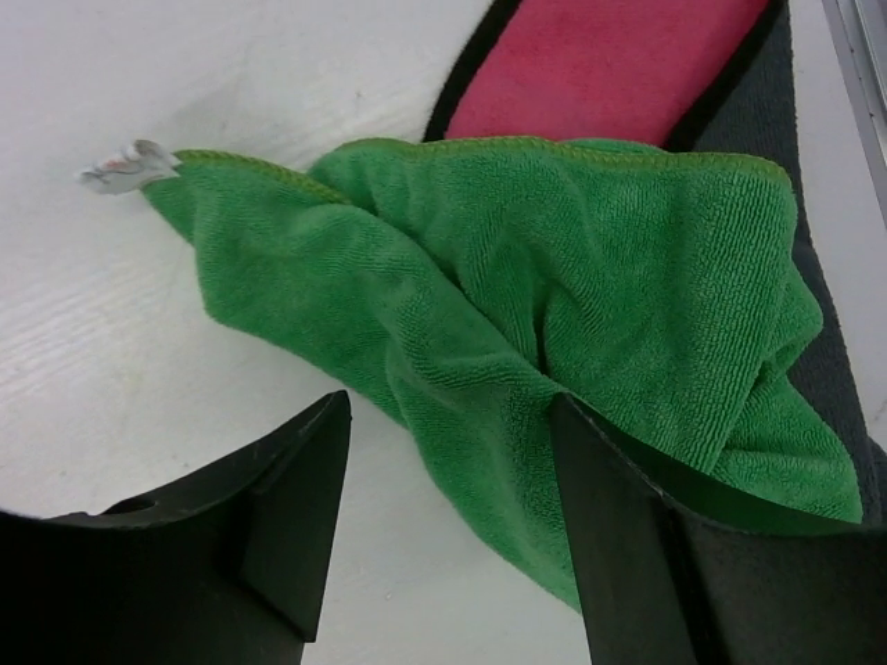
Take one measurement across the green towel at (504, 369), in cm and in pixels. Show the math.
Physical span ~ 14.6 cm
Edges: (490, 138), (516, 565)
Span in the image = sqrt((516 - 490)**2 + (565 - 138)**2) = 428 px
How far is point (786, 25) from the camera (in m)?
0.199
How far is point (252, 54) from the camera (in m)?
0.188
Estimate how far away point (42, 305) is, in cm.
19.3
